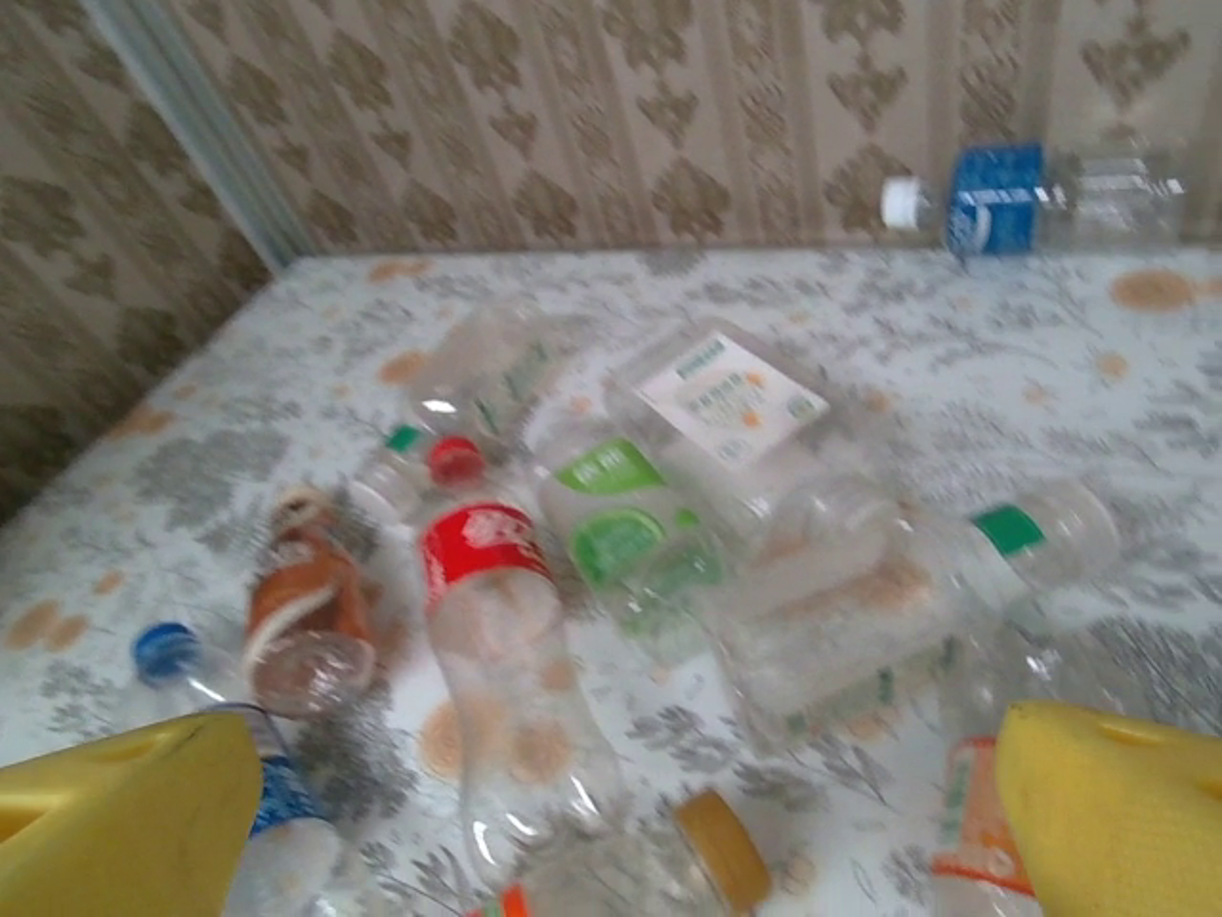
To push the blue-labelled bottle at (1020,199) out of the shot without it ever being centred, should the camera turn left or right? Answer in JSON. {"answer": "left"}
In photo terms, if a rope tied to the blue-labelled bottle at (1020,199) is pulled leftwards, does the blue-labelled bottle at (1020,199) move toward the centre or away from the centre? Answer in JSON. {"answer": "toward the centre"}
